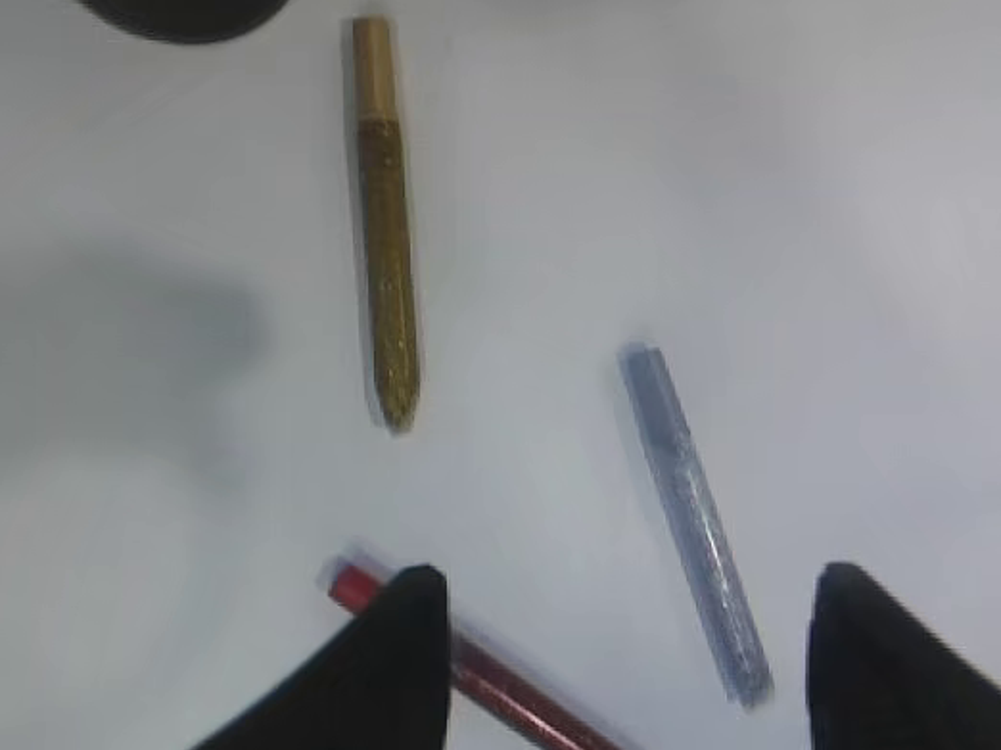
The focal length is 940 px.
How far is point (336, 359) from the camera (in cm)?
30.6
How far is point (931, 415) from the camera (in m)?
0.366
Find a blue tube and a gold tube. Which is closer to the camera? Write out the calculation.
Blue tube: at (691, 520), depth ≈ 33.3 cm
Gold tube: at (384, 221), depth ≈ 30.0 cm
Depths: 30.0 < 33.3
Answer: gold tube
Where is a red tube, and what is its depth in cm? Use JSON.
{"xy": [493, 685], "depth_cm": 30.8}
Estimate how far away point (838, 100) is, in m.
0.358
